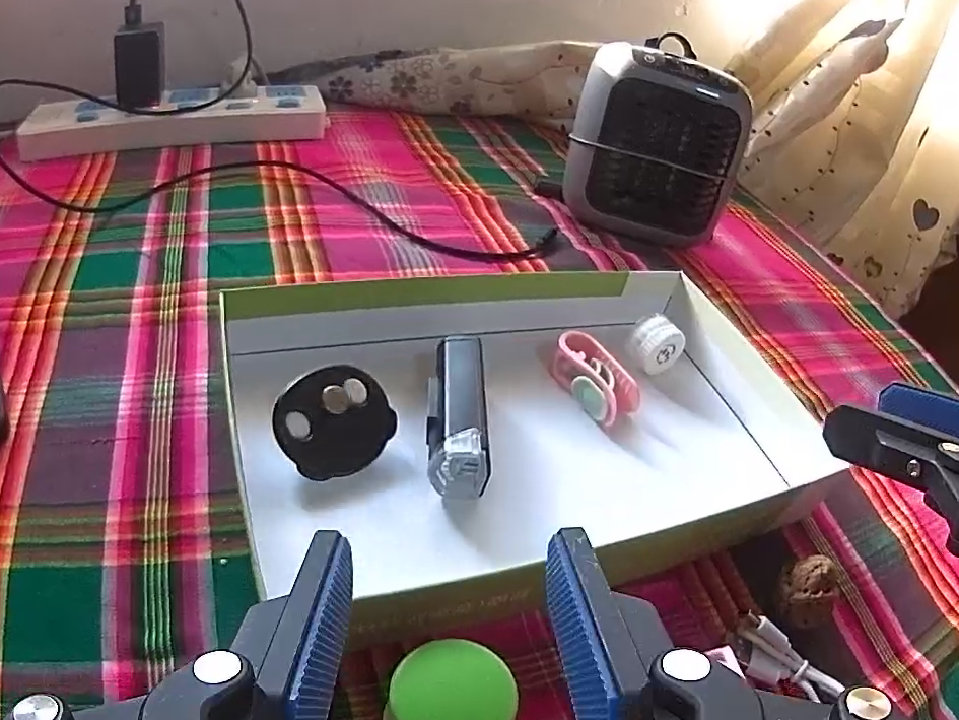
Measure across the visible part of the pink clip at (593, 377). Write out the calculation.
Actual size ≈ 4.7 cm
Edges: (558, 342), (630, 414)
Size in pixels = √((630 − 558)² + (414 − 342)²) = 102 px
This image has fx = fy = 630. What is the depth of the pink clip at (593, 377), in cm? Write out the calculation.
Depth = focal length × actual size ÷ size in pixels = 630 × 4.7 ÷ 102 = 29.0 cm
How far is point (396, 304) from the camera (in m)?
0.277
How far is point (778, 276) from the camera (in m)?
0.438
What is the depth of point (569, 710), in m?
0.176
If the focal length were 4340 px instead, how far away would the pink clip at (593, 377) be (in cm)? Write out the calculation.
Depth = focal length × actual size ÷ size in pixels = 4340 × 4.7 ÷ 102 = 200.0 cm
